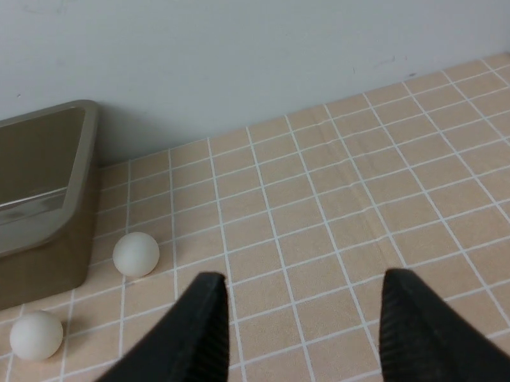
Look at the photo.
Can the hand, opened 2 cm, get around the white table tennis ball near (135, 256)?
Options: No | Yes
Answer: No
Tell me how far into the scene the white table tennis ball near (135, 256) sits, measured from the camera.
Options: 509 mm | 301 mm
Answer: 509 mm
